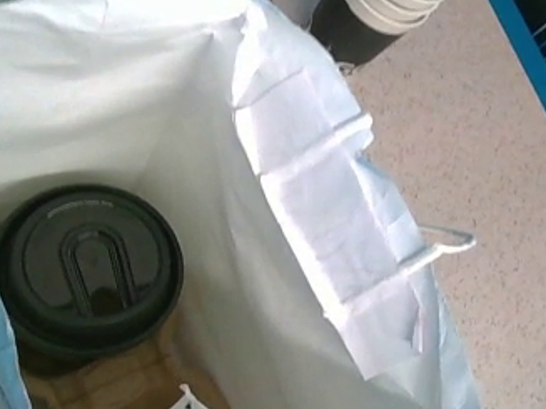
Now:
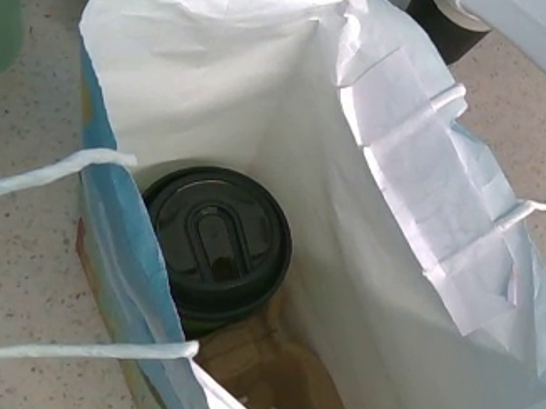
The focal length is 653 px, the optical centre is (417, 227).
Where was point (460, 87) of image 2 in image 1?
[366, 116]
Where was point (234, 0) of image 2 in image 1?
[111, 13]
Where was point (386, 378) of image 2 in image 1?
out of view
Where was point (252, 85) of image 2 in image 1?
[139, 98]
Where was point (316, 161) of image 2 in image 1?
[211, 181]
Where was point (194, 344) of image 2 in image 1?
out of view
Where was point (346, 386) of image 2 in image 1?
out of view
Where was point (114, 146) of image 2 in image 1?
out of view
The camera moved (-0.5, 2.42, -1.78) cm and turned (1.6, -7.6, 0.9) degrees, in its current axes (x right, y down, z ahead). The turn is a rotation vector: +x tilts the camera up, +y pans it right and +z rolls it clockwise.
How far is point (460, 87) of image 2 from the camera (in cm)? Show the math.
In image 1: (366, 116)
Lens distortion: small
With the camera's turn undone = (366, 116) rotated by (-1.6, 7.6, -0.9) degrees = (451, 135)
Parallax in y = 135 − 87 = 48 px
Pixels from centre = 135 − 227 = -92 px
Depth = (focal length × move down − pixels from centre × move ahead) ÷ parallax = (653 × 2.42 − (-92) × (-1.78)) ÷ 48 = (1580.26 − 163.76) ÷ 48 = 1416.5 ÷ 48 = 29.5 cm
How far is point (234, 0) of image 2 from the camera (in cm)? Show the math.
In image 1: (111, 13)
Lens distortion: small
With the camera's turn undone = (111, 13) rotated by (-1.6, 7.6, -0.9) degrees = (210, 47)
Parallax in y = 47 − 0 = 47 px
Pixels from centre = 47 − 227 = -180 px
Depth = (focal length × move down − pixels from centre × move ahead) ÷ parallax = (653 × 2.42 − (-180) × (-1.78)) ÷ 47 = (1580.26 − 320.4) ÷ 47 = 1259.86 ÷ 47 = 26.8 cm
